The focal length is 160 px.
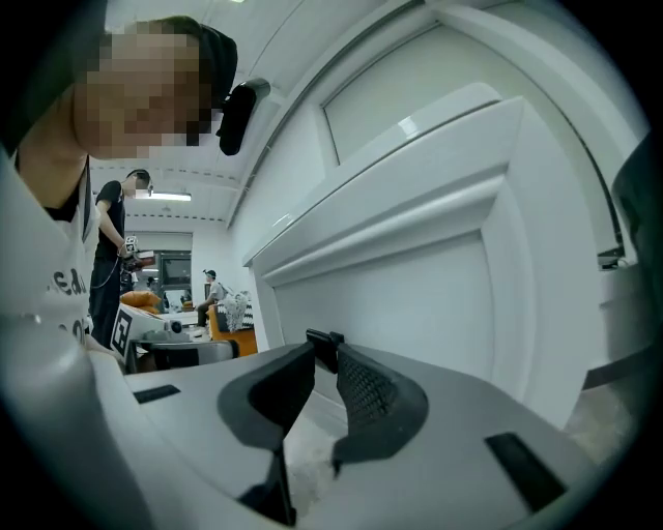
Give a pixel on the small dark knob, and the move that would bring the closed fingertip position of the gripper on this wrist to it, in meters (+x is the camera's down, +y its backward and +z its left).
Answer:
(323, 341), offset (0.002, -0.004, -0.003)

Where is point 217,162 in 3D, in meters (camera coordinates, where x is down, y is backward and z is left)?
(-1.786, -2.055, 1.909)

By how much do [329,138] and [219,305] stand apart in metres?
1.67

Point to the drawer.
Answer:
(415, 280)

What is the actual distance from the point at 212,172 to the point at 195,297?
2807mm

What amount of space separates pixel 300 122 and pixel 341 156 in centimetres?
77.7

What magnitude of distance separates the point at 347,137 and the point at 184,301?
471.9cm

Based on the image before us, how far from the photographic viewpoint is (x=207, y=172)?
7.208ft

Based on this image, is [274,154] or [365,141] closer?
[365,141]

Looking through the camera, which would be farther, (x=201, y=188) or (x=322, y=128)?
(x=201, y=188)

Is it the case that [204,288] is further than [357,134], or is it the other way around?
[204,288]

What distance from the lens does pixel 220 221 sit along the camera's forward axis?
3657 mm

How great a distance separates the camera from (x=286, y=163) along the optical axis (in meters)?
1.54

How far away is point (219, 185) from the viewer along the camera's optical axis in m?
2.40

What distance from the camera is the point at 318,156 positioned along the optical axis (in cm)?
111.8

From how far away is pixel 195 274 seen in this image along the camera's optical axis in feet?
10.24

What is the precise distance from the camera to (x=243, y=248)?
263.0 centimetres

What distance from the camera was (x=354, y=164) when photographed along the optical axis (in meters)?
0.24

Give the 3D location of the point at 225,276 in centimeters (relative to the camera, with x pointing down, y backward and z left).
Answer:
(25.2, -346.8, 255.1)
